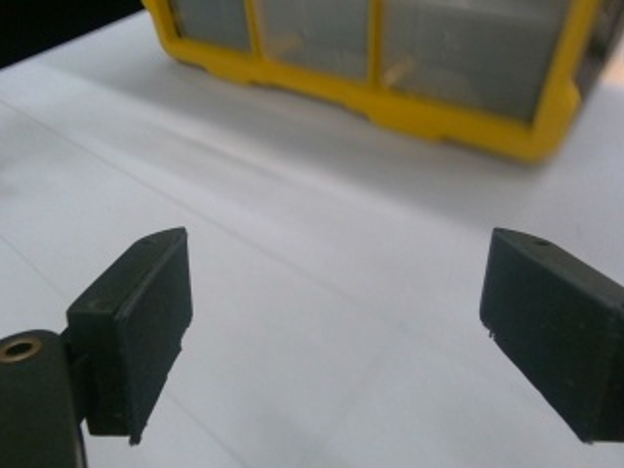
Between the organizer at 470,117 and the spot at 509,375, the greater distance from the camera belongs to the organizer at 470,117.
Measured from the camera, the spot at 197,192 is 299 millimetres away.
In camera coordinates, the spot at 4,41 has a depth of 838 millimetres.
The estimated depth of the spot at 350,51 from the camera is 328 millimetres.
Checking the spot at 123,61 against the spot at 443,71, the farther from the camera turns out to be the spot at 123,61.
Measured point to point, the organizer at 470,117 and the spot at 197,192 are 194 millimetres apart.
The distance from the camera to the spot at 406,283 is 230 millimetres.
